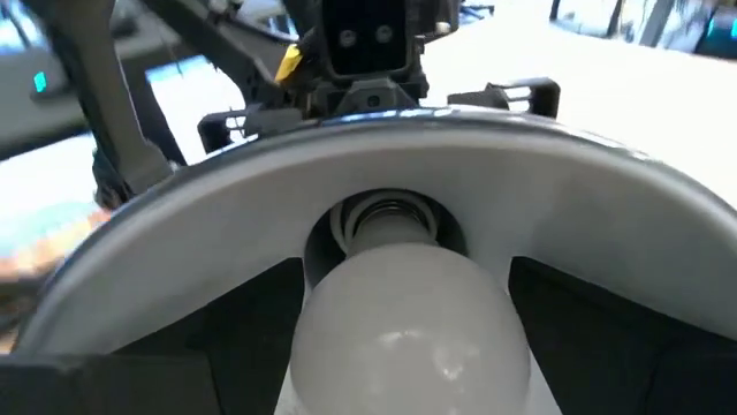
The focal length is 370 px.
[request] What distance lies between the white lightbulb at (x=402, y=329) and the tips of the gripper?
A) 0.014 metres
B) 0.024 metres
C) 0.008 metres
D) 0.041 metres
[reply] D
